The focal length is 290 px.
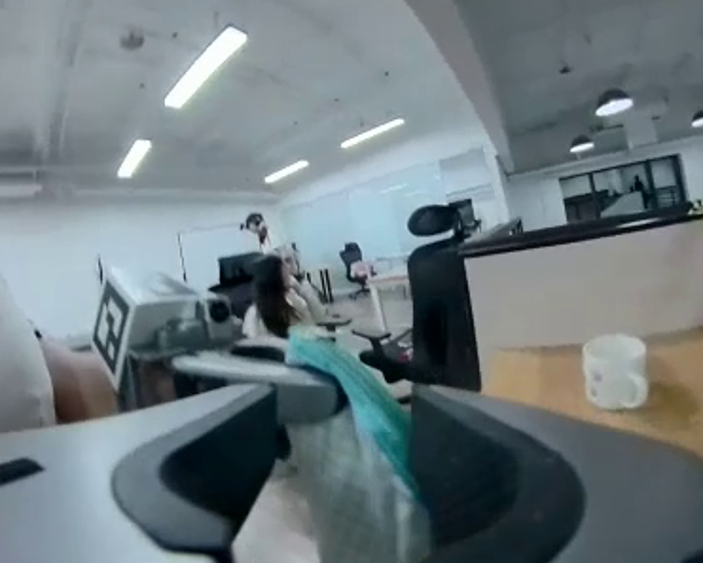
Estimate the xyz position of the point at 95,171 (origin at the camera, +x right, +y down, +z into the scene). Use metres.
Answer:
(-4.777, -1.905, 3.963)

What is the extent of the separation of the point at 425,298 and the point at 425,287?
5.5cm

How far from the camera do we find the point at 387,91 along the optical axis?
4.32 metres

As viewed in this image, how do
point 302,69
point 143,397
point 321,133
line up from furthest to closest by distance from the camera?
point 321,133
point 302,69
point 143,397

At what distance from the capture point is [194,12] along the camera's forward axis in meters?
1.87

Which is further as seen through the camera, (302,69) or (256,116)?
(256,116)

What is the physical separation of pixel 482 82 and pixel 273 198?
18.241ft

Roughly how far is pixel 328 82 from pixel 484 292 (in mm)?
4347

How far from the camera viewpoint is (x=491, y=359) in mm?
631

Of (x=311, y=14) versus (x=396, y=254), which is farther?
(x=396, y=254)

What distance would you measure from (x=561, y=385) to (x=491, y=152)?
4.96m

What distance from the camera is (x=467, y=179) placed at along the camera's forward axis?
4599 millimetres

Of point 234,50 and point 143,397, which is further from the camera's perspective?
point 234,50

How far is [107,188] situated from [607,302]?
21.205 ft

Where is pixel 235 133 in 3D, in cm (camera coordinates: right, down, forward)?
(-210.9, -264.7, 452.5)

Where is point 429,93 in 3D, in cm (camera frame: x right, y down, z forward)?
(137.7, -320.8, 422.6)

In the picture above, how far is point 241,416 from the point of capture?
90 mm

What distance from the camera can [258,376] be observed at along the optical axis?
0.494 ft

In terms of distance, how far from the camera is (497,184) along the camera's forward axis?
435.3 centimetres

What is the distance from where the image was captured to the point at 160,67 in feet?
8.04

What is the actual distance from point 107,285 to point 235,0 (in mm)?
3353

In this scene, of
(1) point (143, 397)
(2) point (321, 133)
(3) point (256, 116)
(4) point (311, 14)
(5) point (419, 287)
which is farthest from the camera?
(2) point (321, 133)

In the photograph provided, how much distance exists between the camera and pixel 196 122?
3.85 meters
